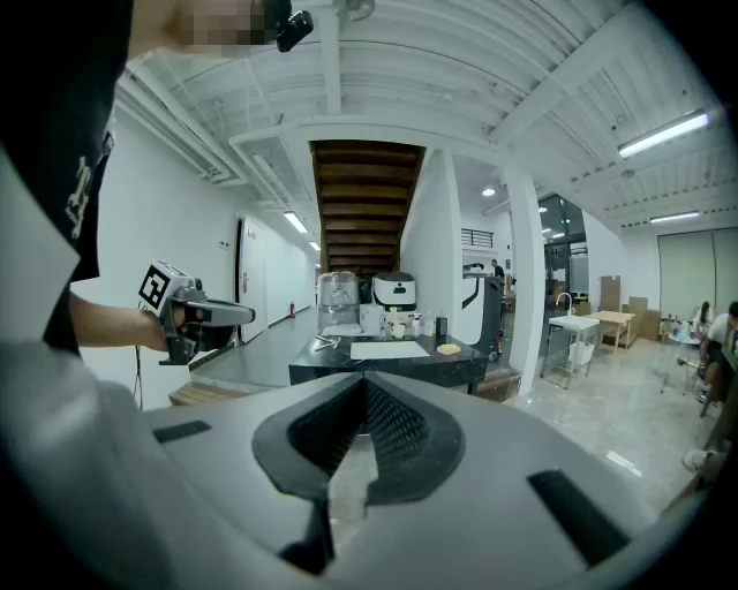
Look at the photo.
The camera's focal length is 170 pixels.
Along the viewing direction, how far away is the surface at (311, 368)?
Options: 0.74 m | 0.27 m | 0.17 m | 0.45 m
0.74 m
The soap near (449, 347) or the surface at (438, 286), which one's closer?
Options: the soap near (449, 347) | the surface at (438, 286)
the soap near (449, 347)
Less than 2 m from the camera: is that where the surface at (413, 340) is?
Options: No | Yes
Yes
